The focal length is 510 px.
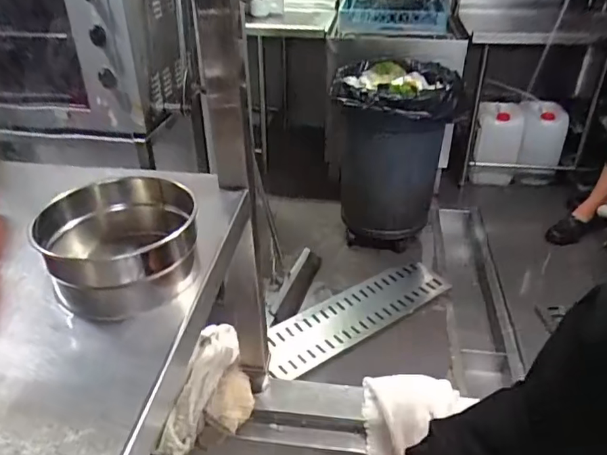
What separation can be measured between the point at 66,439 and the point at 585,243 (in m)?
2.653

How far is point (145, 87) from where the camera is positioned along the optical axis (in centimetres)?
130.7

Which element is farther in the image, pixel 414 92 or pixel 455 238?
pixel 455 238

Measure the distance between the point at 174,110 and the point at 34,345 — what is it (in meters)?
1.094

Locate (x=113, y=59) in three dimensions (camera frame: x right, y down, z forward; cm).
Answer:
(-49.9, -44.0, 133.7)

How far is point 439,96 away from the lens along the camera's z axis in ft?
6.674

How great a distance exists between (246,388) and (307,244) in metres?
1.662

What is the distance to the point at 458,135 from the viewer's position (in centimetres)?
277.5

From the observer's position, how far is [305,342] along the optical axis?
6.119ft

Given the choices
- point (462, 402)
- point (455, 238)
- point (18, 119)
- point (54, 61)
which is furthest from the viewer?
point (455, 238)

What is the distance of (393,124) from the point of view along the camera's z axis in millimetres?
2081

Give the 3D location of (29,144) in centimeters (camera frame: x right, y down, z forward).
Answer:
(-69.2, -20.8, 128.6)

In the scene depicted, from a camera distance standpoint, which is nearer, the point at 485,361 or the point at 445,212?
the point at 485,361

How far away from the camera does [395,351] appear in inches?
81.99

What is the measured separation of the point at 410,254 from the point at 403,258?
0.156 feet

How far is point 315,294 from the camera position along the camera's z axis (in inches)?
82.89

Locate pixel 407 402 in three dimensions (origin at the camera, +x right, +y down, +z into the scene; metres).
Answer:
(0.129, 0.216, 0.631)

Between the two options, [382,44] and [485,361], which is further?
[382,44]

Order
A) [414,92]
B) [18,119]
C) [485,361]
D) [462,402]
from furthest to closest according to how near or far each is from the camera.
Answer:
[414,92]
[485,361]
[18,119]
[462,402]

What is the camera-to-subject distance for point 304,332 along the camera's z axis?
1.918 m

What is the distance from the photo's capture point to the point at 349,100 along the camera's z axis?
2.074 metres

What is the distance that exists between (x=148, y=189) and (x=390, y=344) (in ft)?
5.831

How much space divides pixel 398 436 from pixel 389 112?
5.164ft
